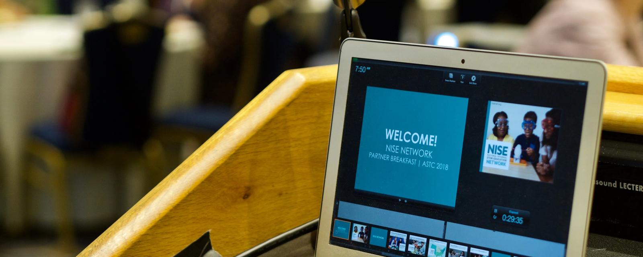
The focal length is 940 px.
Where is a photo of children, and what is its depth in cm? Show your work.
Location: (521, 141)
Edges: (488, 103), (553, 180)
Size in the image = sqrt((553 - 488)**2 + (180 - 103)**2) = 101 px
True size ~ 8.5 cm
Depth = focal length * true size / size in the image = 940 * 8.5 / 101 = 79.1 cm
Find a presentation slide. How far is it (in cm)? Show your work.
Location: (411, 144)
Edges: (402, 90), (419, 200)
Size in the image = sqrt((419 - 402)**2 + (200 - 90)**2) = 111 px
True size ~ 9.8 cm
Depth = focal length * true size / size in the image = 940 * 9.8 / 111 = 83.0 cm
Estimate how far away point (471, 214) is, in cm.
80.8
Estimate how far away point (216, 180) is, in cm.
88.4
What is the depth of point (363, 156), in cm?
85.5
